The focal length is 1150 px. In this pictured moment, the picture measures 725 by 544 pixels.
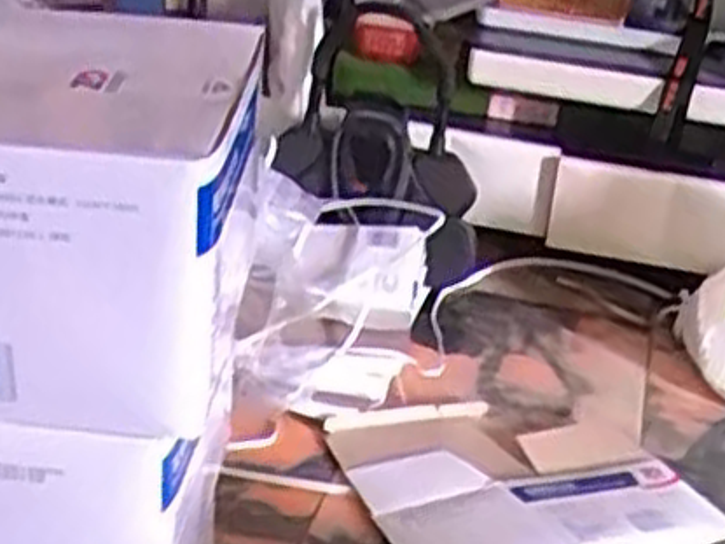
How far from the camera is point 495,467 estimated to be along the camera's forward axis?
147.2 cm

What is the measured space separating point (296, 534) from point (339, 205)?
0.58 metres

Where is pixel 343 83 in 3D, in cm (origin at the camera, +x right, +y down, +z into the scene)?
(-3.1, -30.5, 186.7)

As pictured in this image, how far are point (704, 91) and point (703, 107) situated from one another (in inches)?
2.75

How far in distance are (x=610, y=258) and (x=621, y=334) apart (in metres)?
0.21

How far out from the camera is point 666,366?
1.71 m

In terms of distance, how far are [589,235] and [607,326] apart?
0.626ft

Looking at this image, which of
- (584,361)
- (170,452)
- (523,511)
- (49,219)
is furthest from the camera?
(584,361)

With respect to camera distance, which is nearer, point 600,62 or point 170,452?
point 170,452

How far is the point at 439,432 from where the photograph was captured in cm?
153.7

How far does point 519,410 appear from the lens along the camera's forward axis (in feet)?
5.27

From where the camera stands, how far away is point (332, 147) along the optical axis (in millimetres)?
1822

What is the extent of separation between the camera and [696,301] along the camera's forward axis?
70.18 inches

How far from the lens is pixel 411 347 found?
5.305 ft

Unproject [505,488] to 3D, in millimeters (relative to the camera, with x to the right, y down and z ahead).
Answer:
(178, 269, 1433)

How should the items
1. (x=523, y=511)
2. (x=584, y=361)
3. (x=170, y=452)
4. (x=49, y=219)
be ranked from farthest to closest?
1. (x=584, y=361)
2. (x=523, y=511)
3. (x=170, y=452)
4. (x=49, y=219)

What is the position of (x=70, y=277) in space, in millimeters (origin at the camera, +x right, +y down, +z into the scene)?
(-159, 3, 631)

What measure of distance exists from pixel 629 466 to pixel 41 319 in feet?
3.40

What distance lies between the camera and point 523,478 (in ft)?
4.77

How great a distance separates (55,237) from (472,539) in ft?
2.83

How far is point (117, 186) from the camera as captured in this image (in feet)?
1.98

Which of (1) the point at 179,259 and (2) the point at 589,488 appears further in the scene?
(2) the point at 589,488
